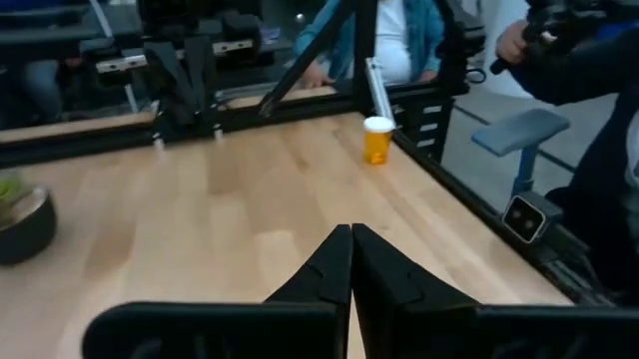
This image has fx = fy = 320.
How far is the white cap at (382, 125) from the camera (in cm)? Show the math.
Real span ≈ 4.5 cm
Edges: (364, 125), (394, 125)
Span in the image = 394 − 364 = 30 px
Depth = focal length × real span / span in the image = 320 × 4.5 / 30 = 48.0 cm
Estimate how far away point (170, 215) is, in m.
0.429
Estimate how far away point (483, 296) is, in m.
0.316
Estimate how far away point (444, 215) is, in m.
0.416
